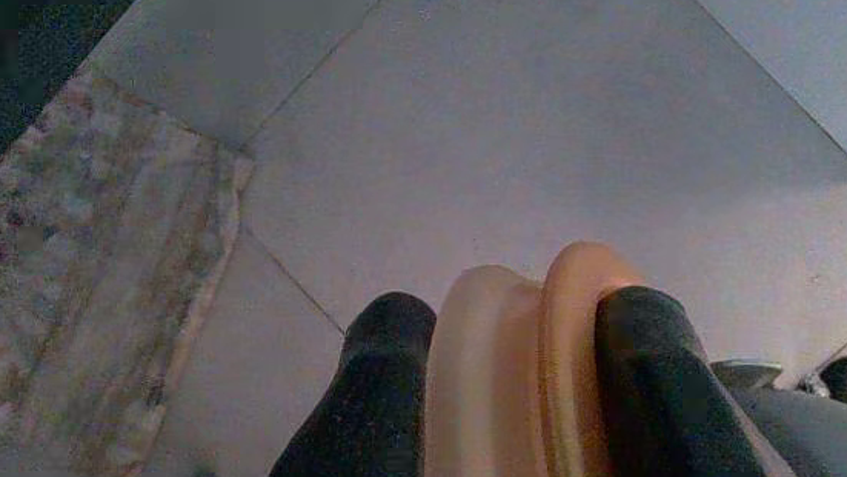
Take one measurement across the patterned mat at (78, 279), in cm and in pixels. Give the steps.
True size ≈ 42.6 cm
Endpoints: (13, 443), (149, 105)
Size in the image = √((149 − 13)² + (443 − 105)²) = 364 px
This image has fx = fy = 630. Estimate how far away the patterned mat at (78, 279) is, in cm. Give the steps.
Distance from the camera = focal length × true size / size in the image = 630 × 42.6 / 364 = 73.7 cm
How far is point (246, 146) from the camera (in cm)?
67.7
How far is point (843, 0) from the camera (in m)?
0.446
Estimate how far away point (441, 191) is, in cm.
66.3
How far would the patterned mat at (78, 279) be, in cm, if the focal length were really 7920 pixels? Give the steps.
Distance from the camera = focal length × true size / size in the image = 7920 × 42.6 / 364 = 926.9 cm
